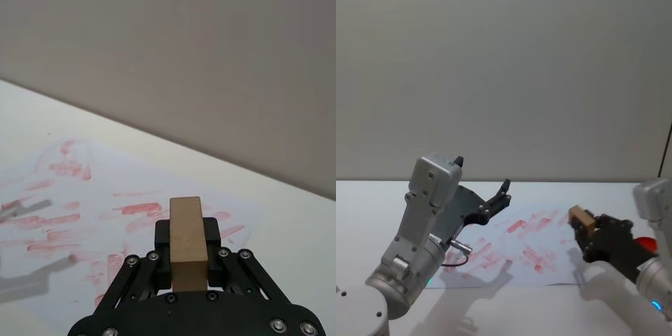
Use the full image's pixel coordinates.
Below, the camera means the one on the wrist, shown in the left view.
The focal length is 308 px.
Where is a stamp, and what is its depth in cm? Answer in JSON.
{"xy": [186, 230], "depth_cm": 15.7}
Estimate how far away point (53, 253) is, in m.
0.290
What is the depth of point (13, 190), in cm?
35.7
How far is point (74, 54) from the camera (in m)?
0.467
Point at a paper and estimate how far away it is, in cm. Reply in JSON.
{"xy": [85, 204], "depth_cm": 34.0}
